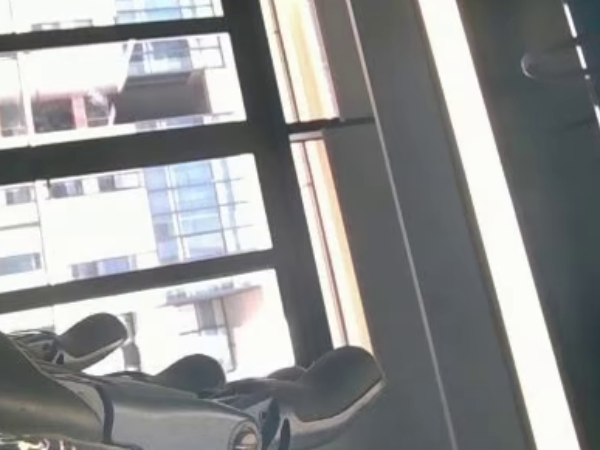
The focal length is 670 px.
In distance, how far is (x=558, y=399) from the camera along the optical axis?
1.95m

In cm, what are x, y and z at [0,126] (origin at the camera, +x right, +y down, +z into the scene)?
(-126.7, -41.7, 266.7)

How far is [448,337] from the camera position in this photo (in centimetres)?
282.8

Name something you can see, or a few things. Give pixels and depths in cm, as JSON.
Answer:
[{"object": "long ceiling light strip", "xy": [492, 236], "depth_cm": 209.1}]

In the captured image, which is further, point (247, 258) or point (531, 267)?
point (247, 258)

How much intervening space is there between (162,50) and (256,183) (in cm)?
73.8

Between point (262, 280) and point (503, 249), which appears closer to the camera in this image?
point (503, 249)

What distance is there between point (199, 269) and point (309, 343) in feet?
1.91

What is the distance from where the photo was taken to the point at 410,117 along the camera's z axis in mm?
3002

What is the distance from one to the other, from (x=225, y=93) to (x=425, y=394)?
1562mm

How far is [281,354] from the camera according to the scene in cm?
292.9

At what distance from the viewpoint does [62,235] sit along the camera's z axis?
2.69m

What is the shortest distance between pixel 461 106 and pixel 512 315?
0.65 metres

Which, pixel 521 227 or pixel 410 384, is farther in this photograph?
pixel 410 384

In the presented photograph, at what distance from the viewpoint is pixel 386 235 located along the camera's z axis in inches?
120.30

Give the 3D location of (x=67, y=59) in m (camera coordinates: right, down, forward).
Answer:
(-1.019, -0.725, 2.792)

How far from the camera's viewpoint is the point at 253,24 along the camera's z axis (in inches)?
121.63

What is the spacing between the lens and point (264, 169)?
9.844 ft
